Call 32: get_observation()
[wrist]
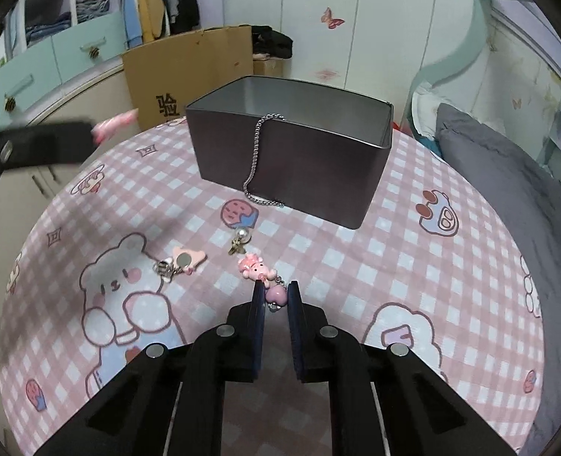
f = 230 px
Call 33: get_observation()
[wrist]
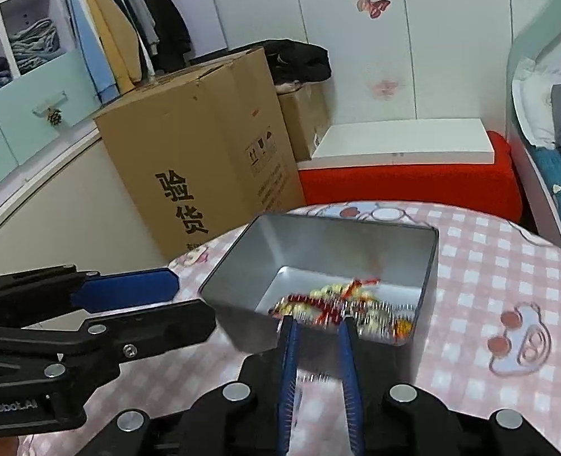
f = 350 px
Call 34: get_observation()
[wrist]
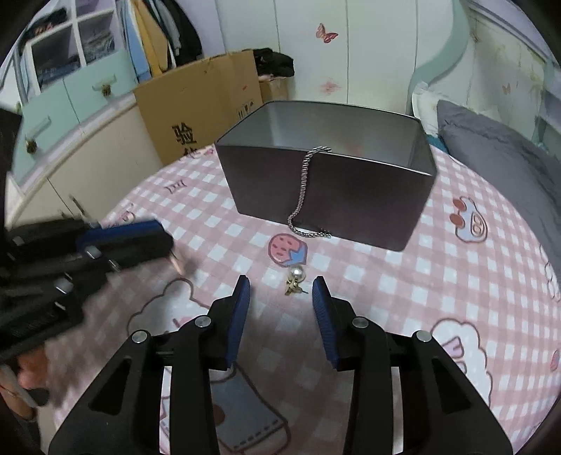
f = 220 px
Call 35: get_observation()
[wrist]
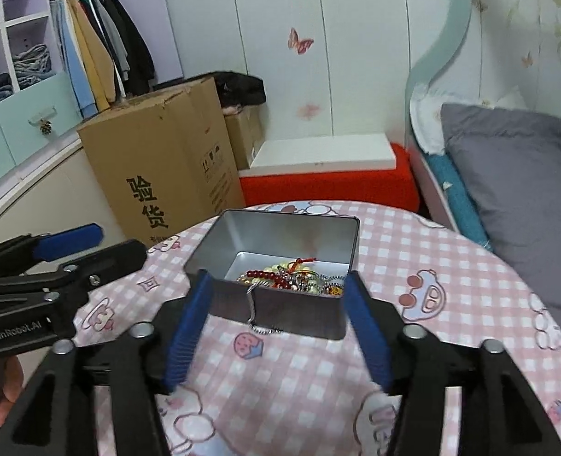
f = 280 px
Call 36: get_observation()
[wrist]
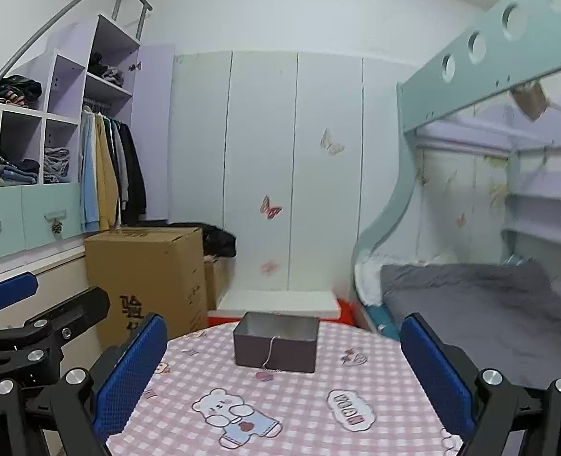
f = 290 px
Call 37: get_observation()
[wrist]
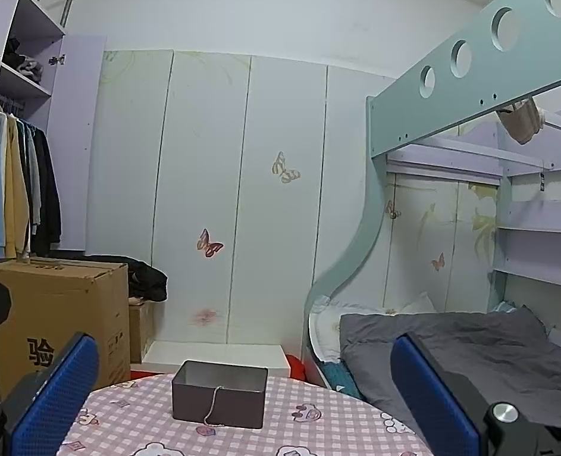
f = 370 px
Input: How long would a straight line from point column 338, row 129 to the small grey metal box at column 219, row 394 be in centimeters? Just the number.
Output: 154.4
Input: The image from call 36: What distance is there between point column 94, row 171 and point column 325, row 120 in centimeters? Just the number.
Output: 125.8
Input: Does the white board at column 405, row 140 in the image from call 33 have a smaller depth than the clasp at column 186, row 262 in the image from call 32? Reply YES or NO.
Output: NO
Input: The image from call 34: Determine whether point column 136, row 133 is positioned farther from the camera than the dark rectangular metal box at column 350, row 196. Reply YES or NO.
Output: YES
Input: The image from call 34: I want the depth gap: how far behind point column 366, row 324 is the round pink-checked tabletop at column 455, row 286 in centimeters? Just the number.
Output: 3.7
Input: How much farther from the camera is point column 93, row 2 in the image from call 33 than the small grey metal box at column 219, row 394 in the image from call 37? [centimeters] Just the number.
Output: 34.9
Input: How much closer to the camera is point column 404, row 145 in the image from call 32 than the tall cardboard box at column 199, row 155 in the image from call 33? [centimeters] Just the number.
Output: 60.3
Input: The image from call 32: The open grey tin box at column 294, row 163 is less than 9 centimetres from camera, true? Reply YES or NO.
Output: NO
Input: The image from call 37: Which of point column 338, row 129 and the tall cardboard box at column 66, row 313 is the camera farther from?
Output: point column 338, row 129
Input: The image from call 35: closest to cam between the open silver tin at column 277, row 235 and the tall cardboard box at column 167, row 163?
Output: open silver tin
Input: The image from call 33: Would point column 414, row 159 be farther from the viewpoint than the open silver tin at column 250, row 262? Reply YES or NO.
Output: YES
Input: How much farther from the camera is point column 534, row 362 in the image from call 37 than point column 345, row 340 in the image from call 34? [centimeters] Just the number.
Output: 104.9
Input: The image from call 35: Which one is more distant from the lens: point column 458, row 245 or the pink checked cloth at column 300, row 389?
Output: point column 458, row 245
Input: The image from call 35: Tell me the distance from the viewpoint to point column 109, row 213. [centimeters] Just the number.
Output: 99.7
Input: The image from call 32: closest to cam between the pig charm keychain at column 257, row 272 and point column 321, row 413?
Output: point column 321, row 413
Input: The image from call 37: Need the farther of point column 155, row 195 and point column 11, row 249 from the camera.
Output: point column 155, row 195
